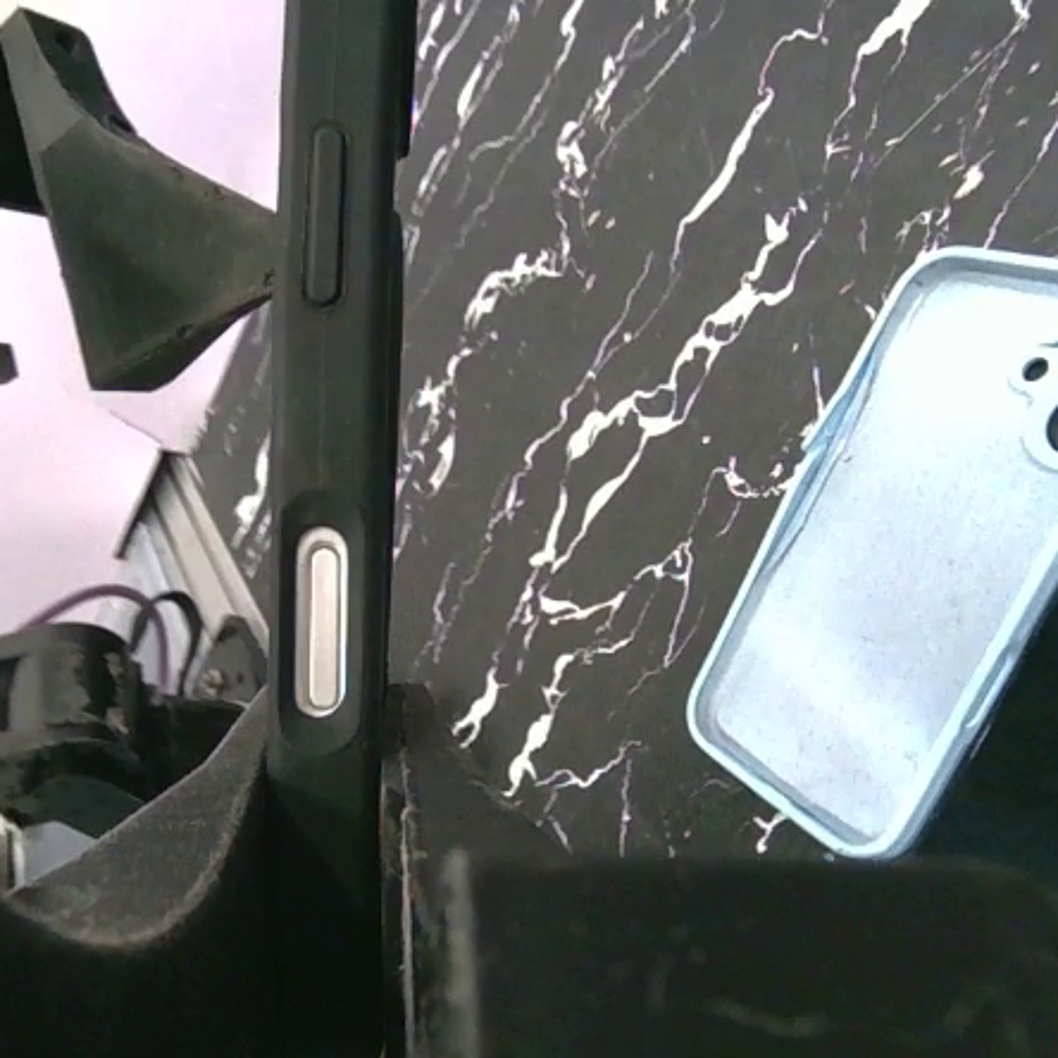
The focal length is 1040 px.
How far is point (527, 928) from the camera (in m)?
0.03
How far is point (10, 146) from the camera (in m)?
0.26
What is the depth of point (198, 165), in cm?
64.5
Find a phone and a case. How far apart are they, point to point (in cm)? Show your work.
Phone: at (341, 439), depth ≈ 10.4 cm
Case: at (940, 506), depth ≈ 26.3 cm
Gap across the image ≈ 14.4 cm
Depth gap = 26.3 - 10.4 = 15.9 cm
Straight-line distance = √(gap across the image² + depth gap²) = √(14.4² + 15.9²) = 21.5 cm
